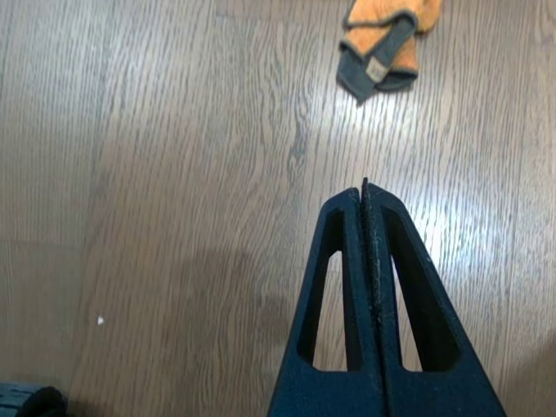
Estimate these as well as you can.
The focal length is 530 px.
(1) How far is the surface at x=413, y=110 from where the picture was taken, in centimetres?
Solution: 62.1 cm
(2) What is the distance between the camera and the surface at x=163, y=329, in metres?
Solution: 0.626 m
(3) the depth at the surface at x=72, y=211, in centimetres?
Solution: 65.0 cm
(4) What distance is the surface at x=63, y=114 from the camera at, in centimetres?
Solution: 66.3 cm
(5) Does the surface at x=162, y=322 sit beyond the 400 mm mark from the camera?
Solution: Yes
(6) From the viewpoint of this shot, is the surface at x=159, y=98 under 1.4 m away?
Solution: Yes
